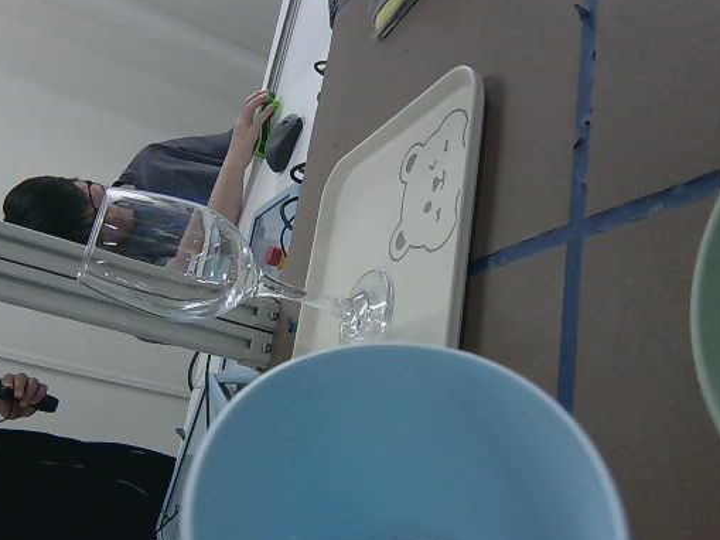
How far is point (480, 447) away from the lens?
0.580 feet

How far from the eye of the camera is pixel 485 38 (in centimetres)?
45.4

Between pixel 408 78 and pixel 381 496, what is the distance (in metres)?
0.428

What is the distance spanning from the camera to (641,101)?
30.8 centimetres

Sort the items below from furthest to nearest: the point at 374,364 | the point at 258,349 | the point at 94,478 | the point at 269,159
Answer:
the point at 94,478, the point at 269,159, the point at 258,349, the point at 374,364

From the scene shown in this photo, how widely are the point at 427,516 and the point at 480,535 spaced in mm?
15

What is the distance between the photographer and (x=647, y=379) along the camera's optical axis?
261mm

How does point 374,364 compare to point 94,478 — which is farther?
point 94,478

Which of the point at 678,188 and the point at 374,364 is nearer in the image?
the point at 374,364

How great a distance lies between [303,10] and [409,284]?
1.064 metres

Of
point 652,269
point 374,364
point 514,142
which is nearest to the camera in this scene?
point 374,364

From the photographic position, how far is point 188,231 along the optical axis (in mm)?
405

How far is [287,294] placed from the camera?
45.1cm

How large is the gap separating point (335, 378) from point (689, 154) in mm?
188

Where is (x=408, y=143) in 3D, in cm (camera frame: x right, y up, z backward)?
(3.7, 9.7, -50.7)

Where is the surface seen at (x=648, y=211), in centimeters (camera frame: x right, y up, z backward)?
(12.3, 2.5, -28.5)

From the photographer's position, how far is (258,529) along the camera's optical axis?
0.167 metres

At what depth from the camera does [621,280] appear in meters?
0.287

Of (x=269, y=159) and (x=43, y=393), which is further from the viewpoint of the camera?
(x=43, y=393)

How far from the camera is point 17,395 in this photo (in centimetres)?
123.6

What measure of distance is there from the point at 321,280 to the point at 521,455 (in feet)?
1.362

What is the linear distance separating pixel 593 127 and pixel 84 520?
122.3 cm

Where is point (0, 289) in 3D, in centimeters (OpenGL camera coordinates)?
(-29.6, -1.6, -53.4)
